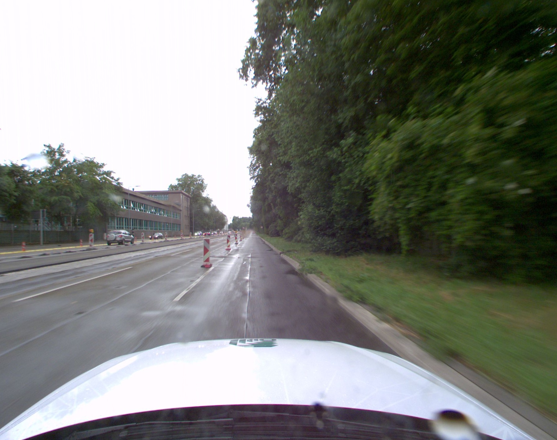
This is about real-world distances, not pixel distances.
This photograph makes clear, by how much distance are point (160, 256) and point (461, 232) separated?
15493 millimetres

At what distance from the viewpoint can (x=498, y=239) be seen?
6.87 metres

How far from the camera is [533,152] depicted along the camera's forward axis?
693 cm

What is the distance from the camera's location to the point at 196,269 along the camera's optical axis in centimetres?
1141

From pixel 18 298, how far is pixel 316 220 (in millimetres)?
12164

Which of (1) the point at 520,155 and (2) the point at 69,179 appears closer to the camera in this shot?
(1) the point at 520,155

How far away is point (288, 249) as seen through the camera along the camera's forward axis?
1999 centimetres

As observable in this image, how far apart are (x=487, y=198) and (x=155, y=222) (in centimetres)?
7884

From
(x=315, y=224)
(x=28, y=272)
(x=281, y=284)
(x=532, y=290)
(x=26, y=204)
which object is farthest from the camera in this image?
(x=26, y=204)

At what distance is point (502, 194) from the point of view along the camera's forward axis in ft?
20.0

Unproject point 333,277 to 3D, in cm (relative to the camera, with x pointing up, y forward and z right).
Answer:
(-158, 814, 145)

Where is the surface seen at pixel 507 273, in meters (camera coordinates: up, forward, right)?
(-1.30, 7.51, 5.42)

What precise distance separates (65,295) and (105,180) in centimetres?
4222

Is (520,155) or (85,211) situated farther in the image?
(85,211)

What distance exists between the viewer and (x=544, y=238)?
328 inches

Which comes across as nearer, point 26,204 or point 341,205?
point 341,205

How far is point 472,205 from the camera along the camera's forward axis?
6.69 m

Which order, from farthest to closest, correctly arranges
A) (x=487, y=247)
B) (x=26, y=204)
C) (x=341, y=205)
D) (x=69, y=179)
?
(x=69, y=179)
(x=26, y=204)
(x=341, y=205)
(x=487, y=247)

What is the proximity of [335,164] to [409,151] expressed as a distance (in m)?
7.46

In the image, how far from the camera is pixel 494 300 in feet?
17.7

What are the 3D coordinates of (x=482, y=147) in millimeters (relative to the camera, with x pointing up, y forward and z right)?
(1447, 6434, 4118)

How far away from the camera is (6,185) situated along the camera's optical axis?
26.6 m

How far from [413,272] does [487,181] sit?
3578mm
